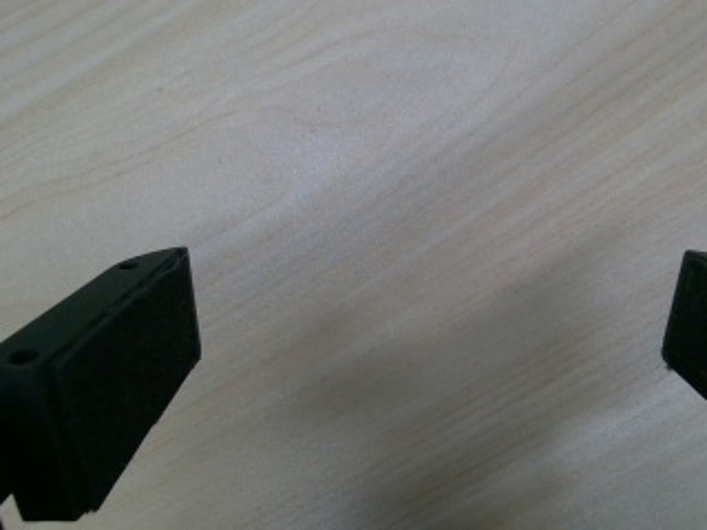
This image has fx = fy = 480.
What's the straight distance from the surface at (657, 122) over to the surface at (544, 438) in m?
Answer: 0.084
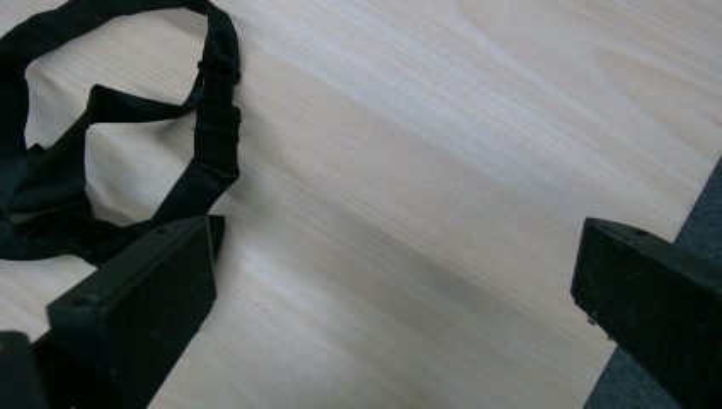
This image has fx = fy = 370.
What's the straight distance from the surface at (402, 21) over to the surface at (664, 333) in m?
Answer: 0.136
